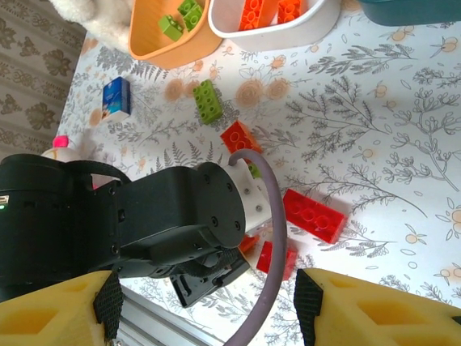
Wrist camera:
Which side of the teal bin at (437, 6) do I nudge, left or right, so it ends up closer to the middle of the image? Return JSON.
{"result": "right"}
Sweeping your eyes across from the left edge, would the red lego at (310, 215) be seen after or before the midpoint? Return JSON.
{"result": "after"}
